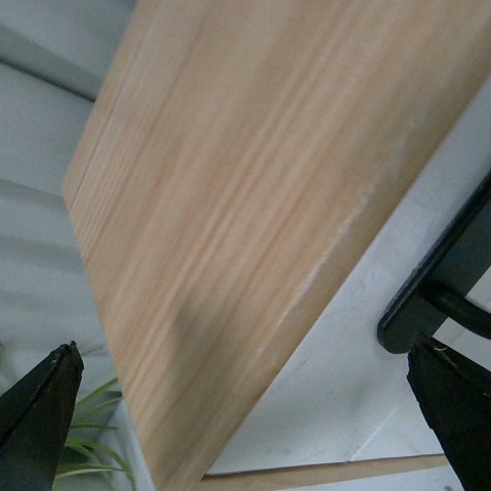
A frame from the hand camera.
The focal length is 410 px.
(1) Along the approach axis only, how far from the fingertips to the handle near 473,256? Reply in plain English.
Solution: Along where the gripper points, the separation between its tips and the handle near 473,256 is 0.026 m.
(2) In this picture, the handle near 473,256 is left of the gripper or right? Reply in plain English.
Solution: Relative to the gripper, the handle near 473,256 is on the right.
